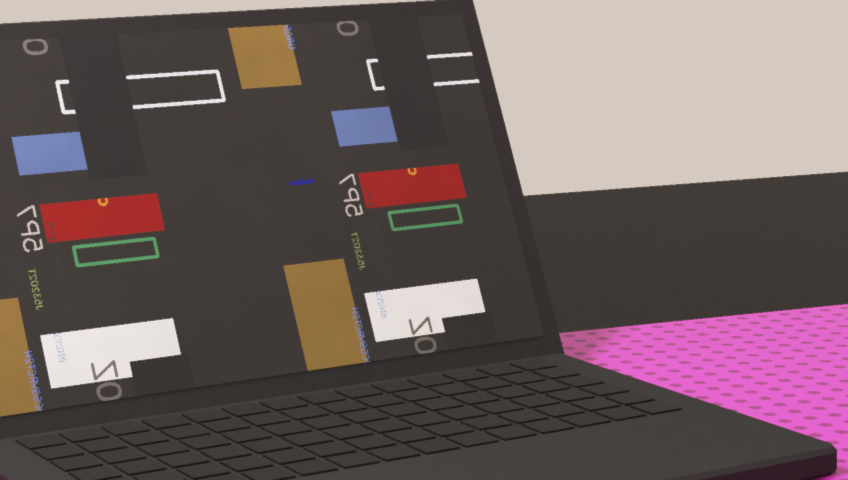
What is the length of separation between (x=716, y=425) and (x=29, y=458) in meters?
0.29

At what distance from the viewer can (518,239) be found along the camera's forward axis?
1081 millimetres

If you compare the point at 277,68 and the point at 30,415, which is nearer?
the point at 30,415

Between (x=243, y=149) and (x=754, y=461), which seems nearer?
(x=754, y=461)

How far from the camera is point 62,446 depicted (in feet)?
2.99

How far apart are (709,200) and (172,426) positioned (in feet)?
14.95

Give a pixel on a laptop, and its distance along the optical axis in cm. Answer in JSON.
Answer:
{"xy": [301, 267], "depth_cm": 102.0}

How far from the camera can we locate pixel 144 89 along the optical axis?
1009 mm

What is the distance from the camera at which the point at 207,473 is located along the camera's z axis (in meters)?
0.87

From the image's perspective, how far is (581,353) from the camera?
3.689 feet

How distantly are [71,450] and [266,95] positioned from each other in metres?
0.21

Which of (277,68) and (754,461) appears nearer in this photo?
(754,461)

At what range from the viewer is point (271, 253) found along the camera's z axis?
1.01 meters

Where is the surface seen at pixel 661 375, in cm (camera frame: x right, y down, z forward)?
(11.5, 6.6, 107.7)

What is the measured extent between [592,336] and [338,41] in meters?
0.22

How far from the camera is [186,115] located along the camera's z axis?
1.01 m

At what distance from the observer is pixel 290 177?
103.1 centimetres

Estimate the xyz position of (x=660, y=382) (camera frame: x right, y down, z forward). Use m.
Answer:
(0.113, 0.068, 1.063)
